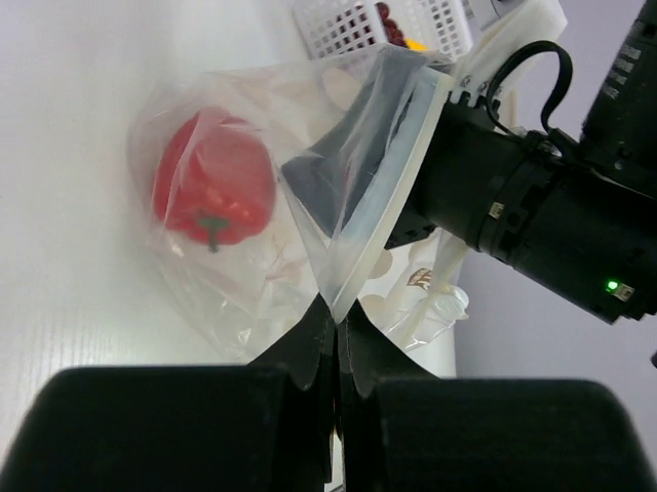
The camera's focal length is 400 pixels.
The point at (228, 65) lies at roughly 13.6 in from the camera.
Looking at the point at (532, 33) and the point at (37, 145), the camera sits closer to the point at (532, 33).
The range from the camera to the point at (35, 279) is 8.8 in.
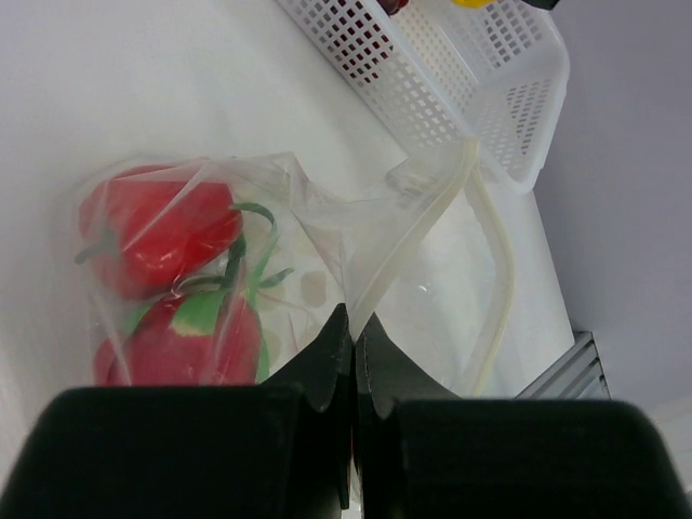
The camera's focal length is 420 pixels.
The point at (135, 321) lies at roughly 10.4 in from the camera.
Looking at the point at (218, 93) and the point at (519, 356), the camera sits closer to the point at (218, 93).
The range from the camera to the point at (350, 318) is 5.2 in.
